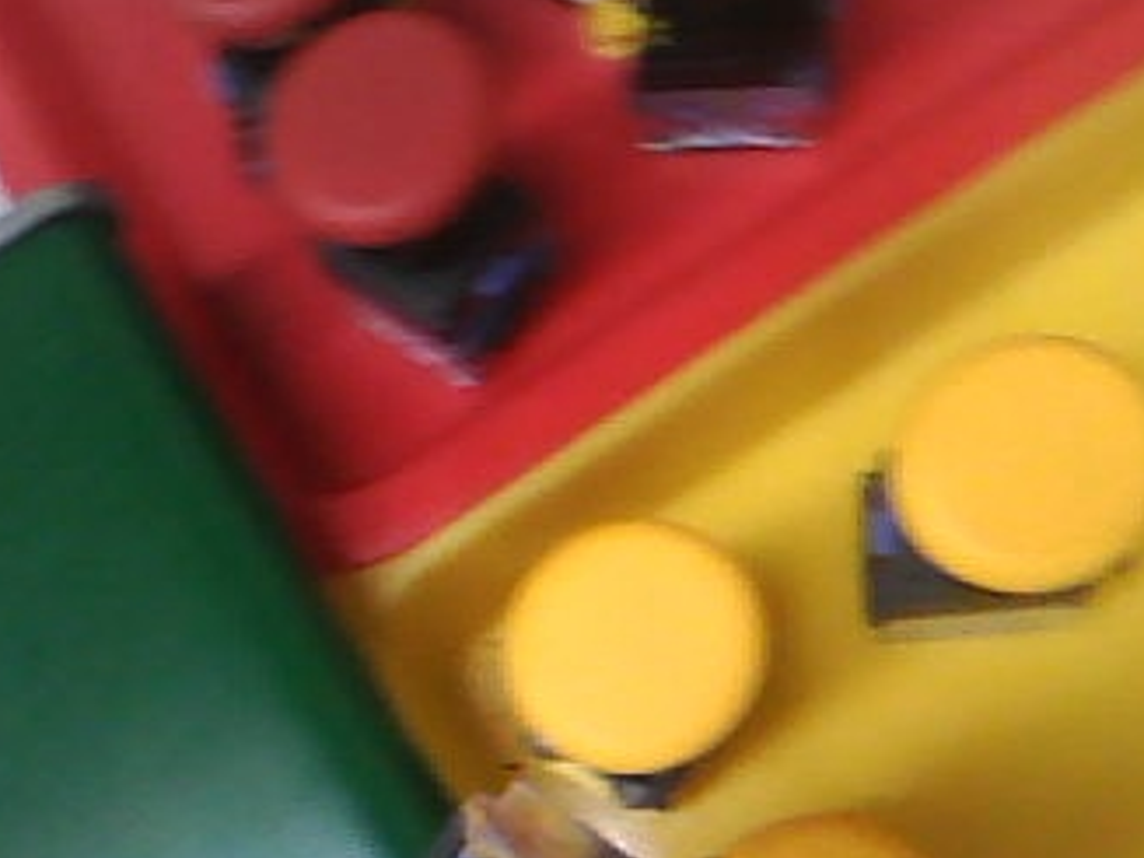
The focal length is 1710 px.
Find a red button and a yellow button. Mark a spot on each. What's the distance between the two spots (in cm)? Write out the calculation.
Red button: pixel (379, 117), depth ~ 26.7 cm
Yellow button: pixel (1033, 457), depth ~ 24.5 cm
Offset in the image plane ~ 10.9 cm
Depth offset = 26.7 - 24.5 = 2.2 cm
Total distance = sqrt(offset in the image plane**2 + depth offset**2) = sqrt(10.9**2 + 2.2**2) = 11.1 cm
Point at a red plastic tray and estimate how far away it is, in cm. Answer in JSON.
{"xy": [1002, 1], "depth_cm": 33.3}
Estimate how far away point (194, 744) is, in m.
0.266
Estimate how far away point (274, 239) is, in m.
0.345
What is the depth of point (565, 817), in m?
0.141
